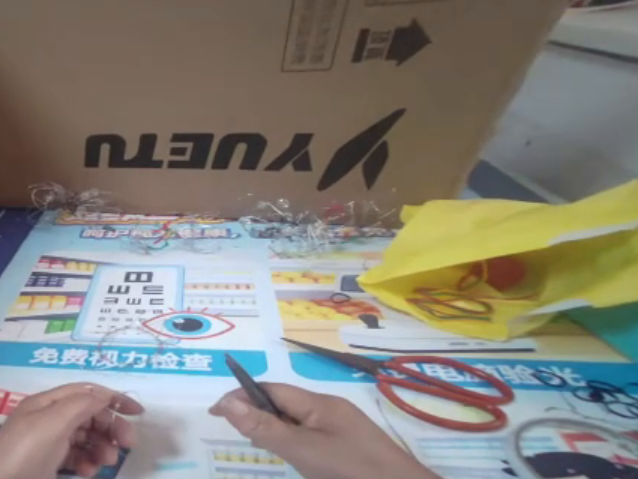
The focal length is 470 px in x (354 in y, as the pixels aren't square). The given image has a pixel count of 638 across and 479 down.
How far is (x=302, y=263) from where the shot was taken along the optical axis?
22.86 inches

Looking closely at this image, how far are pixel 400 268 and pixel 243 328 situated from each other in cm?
14.9

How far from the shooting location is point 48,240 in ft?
1.831

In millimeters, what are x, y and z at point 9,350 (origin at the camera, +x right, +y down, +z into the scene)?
(-261, 125, 357)

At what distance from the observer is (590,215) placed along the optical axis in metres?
0.499

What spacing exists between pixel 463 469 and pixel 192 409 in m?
0.178

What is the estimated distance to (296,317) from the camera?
1.568ft

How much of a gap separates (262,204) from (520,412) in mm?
354

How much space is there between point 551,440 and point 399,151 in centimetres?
39.1

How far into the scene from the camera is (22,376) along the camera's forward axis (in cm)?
32.9

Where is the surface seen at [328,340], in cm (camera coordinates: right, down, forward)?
(1.2, 11.6, 45.2)

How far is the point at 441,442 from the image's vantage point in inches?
14.39

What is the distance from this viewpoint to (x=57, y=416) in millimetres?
215

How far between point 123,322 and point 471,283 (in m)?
0.333

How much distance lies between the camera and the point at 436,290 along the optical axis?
543 millimetres

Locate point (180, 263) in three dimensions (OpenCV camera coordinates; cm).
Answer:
(-14.5, 3.0, 54.3)

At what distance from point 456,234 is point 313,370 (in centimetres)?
21.2

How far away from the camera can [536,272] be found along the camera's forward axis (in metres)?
0.555
